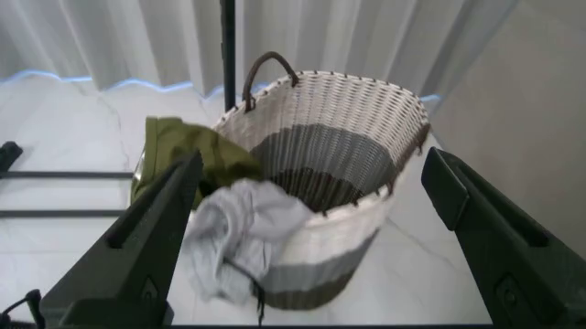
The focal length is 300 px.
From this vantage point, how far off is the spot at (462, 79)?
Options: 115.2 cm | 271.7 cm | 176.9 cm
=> 115.2 cm
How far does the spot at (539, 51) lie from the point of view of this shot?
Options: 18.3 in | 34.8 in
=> 34.8 in
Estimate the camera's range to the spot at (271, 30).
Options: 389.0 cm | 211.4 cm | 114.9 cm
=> 114.9 cm
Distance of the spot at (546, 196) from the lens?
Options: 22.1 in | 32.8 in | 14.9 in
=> 32.8 in
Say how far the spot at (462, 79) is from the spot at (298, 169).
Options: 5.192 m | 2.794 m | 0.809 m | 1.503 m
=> 0.809 m
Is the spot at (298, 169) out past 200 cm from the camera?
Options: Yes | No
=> No
